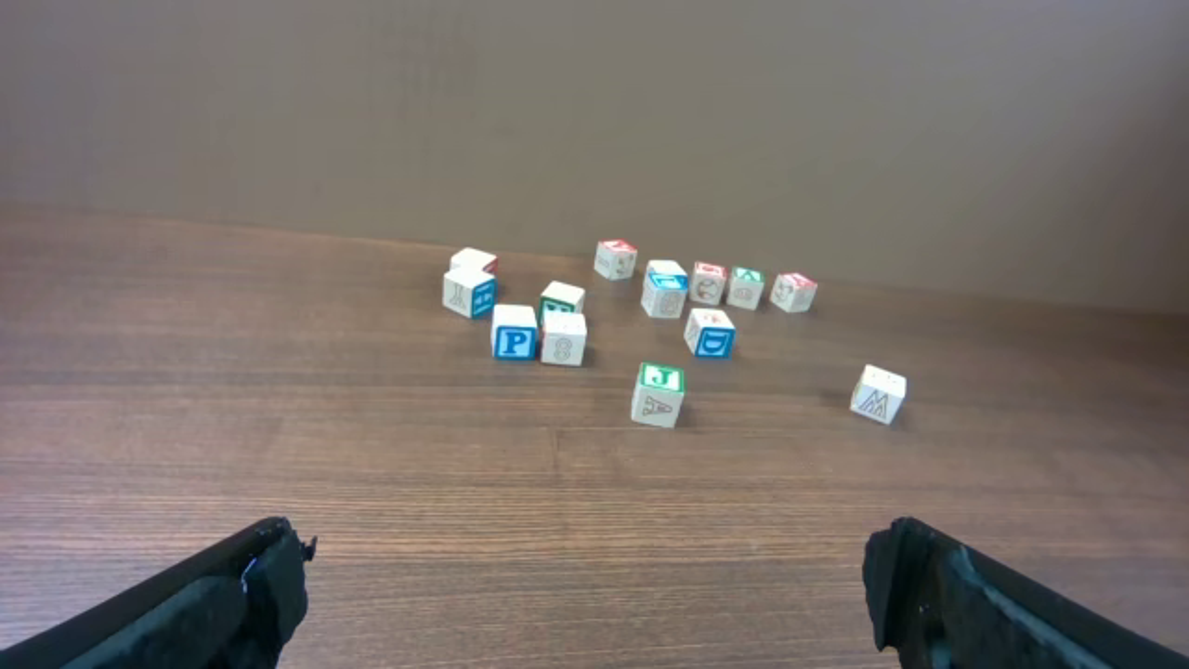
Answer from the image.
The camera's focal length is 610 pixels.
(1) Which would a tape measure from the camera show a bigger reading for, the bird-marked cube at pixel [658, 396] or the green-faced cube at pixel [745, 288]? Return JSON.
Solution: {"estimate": "the green-faced cube"}
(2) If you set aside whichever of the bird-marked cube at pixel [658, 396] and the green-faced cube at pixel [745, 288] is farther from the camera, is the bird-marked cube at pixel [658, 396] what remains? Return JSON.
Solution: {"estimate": "yes"}
